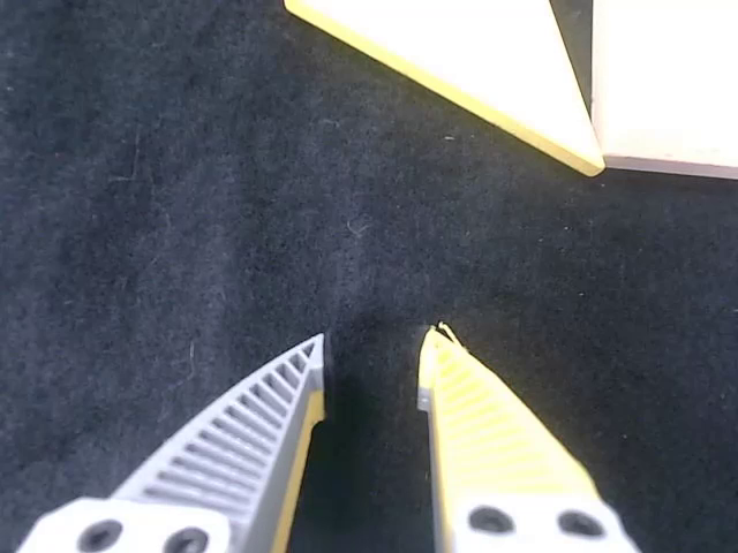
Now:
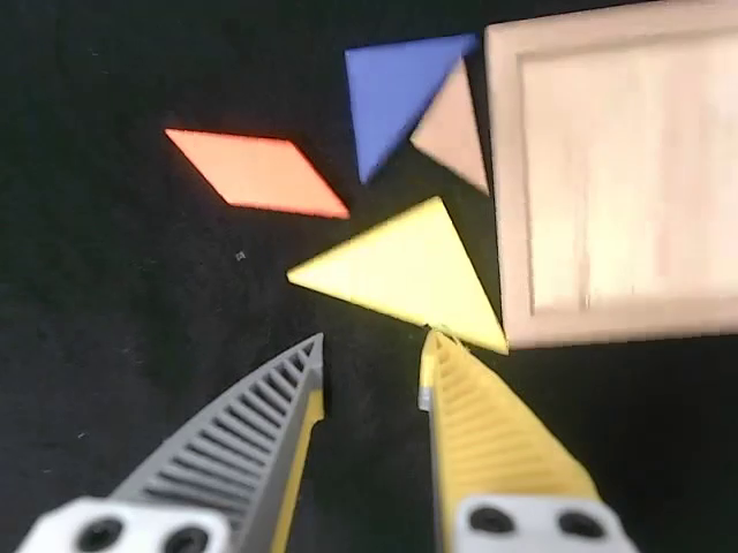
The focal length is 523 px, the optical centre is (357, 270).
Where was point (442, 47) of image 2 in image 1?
out of view
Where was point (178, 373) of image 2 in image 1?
[64, 133]
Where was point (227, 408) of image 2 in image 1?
on the gripper
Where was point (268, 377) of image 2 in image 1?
on the gripper
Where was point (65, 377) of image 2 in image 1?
out of view
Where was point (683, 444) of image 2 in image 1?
out of view
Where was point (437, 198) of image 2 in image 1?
out of view
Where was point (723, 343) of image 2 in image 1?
out of view
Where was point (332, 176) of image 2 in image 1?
out of view
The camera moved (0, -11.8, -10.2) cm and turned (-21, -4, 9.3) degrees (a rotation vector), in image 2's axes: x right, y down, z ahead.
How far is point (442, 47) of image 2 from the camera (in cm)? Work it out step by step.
In image 1: out of view, so can't triangulate
Depth ≈ 19.0 cm
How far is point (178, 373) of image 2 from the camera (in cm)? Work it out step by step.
In image 1: (64, 133)
Lens distortion: small
Corrected for the turn = (64, 133) rotated by (21, 4, -9.3) degrees = (31, -35)
Disparity in y = -35 − 373 = -408 px
Pixels from centre = -35 − 270 = -305 px
Depth = (focal length × move down − pixels from centre × move ahead) ÷ disparity = (523 × (-11.8) − (-305) × (-10.2)) ÷ (-408) = (-6171.4 − 3111) ÷ (-408) = -9282.4 ÷ (-408) = 22.8 cm
